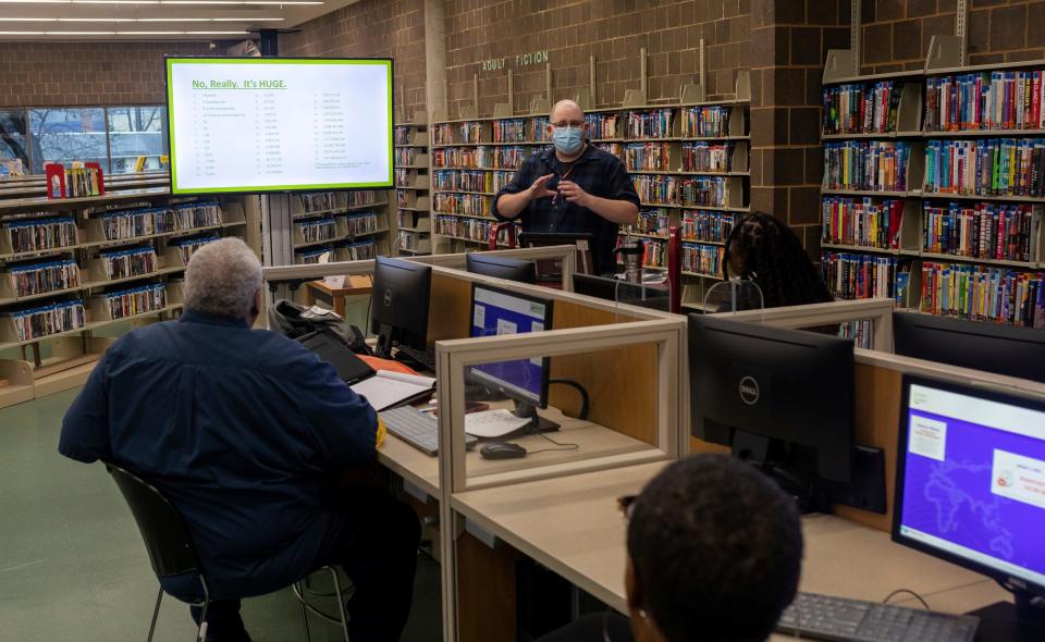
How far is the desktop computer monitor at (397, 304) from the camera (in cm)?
398.8
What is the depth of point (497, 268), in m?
3.83
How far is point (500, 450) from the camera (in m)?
2.69
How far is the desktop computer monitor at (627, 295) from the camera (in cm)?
315.6
